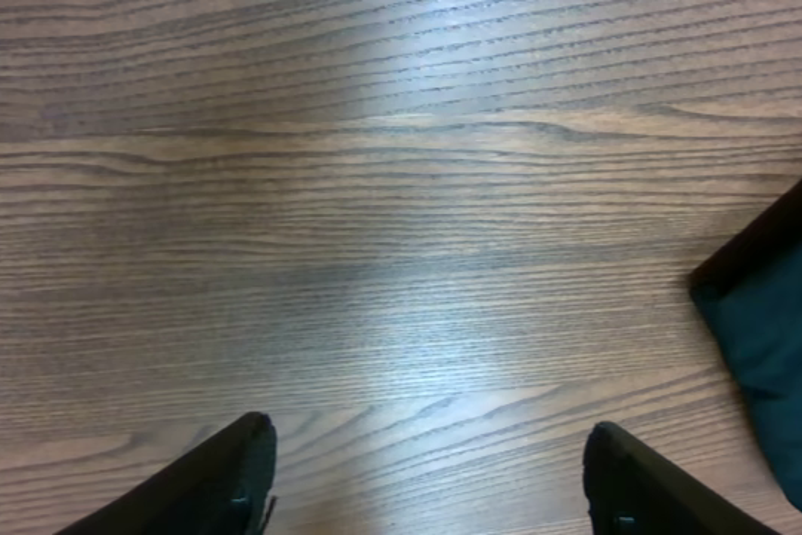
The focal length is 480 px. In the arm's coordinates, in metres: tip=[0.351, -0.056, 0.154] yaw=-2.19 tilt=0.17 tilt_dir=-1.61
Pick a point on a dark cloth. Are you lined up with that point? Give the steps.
Dark cloth: pixel (799, 290)
Where the gripper would land: (388, 221)
Gap right in the image ≈ 0.250 m
Gap up in the image ≈ -0.050 m
Image right, in the arm's axes = (cos(yaw), sin(yaw)) = (cos(-2.19), sin(-2.19)) = (-0.580, -0.814)
Image up, in the arm's axes = (-sin(yaw), cos(yaw)) = (0.814, -0.580)
Move = gap right · image right + gap up · image up = 0.250 · (-0.580, -0.814) + (-0.050) · (0.814, -0.580) = (-0.186, -0.174) m
New position = tip + move = (0.351, -0.056) + (-0.186, -0.174) = (0.165, -0.230) m
Distance to move = √((-0.186)² + (-0.174)²) = 0.255 m
Lined up (within 0.02 m)? 0.255 ≥ 0.02, so no
